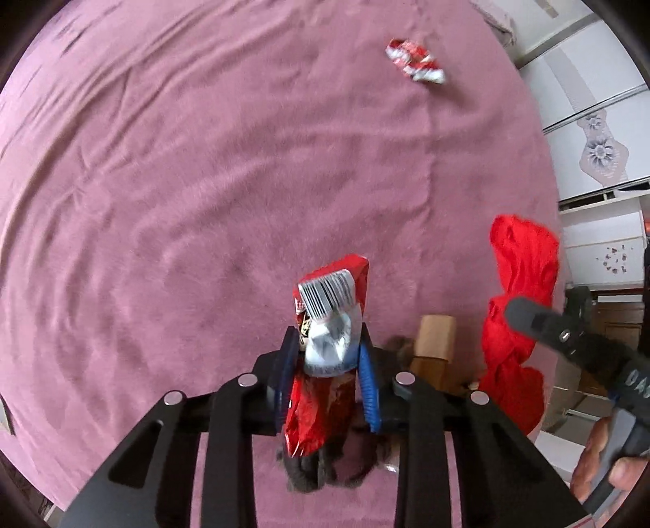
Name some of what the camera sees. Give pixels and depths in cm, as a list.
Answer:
- pink bedspread (162,203): 15.0 cm

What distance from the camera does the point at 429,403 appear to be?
0.209 ft

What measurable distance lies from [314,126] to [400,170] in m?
0.081

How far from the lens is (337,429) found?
116mm

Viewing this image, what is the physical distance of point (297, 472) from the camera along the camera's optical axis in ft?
0.388

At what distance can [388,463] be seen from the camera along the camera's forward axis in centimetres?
11.5

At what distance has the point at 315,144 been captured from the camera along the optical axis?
0.180m

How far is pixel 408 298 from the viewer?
190 mm

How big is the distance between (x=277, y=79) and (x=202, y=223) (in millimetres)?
149

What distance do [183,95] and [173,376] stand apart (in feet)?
0.769

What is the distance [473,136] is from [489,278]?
6.61 inches

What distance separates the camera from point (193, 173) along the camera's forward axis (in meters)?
0.157

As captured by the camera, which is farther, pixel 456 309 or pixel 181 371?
pixel 456 309

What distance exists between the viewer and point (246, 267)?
16.3 cm

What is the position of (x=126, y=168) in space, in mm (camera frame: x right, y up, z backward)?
(-163, 84, -142)

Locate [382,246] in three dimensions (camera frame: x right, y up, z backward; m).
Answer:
(0.043, 0.019, -0.188)

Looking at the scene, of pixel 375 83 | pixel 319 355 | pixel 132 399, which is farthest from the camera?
pixel 375 83

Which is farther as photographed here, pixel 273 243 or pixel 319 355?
pixel 273 243
